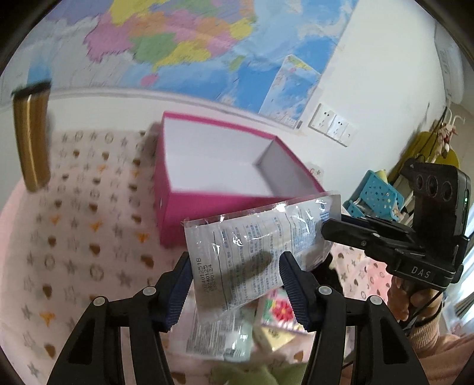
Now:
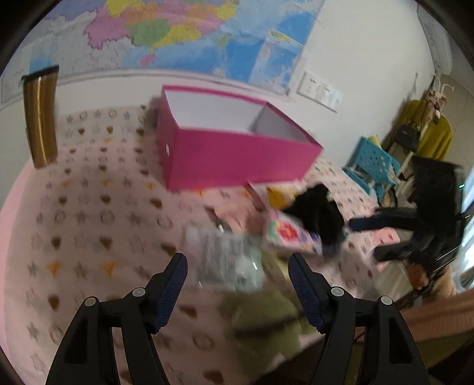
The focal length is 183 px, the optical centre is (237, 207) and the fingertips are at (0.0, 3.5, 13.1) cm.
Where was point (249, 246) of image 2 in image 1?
[241, 319]
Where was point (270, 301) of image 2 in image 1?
[258, 381]
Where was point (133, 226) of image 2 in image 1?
[123, 287]
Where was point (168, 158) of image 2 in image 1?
[161, 212]
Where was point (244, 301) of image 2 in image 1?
[233, 377]
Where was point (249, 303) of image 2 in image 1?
[238, 379]
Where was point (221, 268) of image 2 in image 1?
[211, 341]
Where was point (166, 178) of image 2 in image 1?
[159, 230]
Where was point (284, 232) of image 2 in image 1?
[279, 312]
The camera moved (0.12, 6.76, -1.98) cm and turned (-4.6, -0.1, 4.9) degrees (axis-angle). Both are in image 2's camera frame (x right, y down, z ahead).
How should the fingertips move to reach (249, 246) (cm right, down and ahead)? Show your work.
Match in image 1: (241, 319)
Lens distortion: too large to triangulate
Depth ≈ 21.5 cm
Right of the camera = (x - centre x) * depth / focal length = (249 - 237) * 21.5 / 183 = 1.4 cm
Down from the camera = (y - centre y) * depth / focal length = (246 - 207) * 21.5 / 183 = 4.6 cm
From the fingertips = (right, down, depth) - fingertips = (1.4, 4.6, 21.5) - (0.0, 3.5, 13.1) = (1.4, 1.1, 8.4) cm
Would the fingertips close on that exact spot? no
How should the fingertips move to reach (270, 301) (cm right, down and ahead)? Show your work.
Match in image 1: (258, 381)
Lens distortion: too large to triangulate
Depth ≈ 14.5 cm
Right of the camera ≈ 2.9 cm
Down from the camera ≈ 8.3 cm
From the fingertips = (right, down, depth) - fingertips = (2.9, 8.3, 14.5) - (0.0, 3.5, 13.1) = (2.9, 4.8, 1.4) cm
Would the fingertips close on that exact spot? no
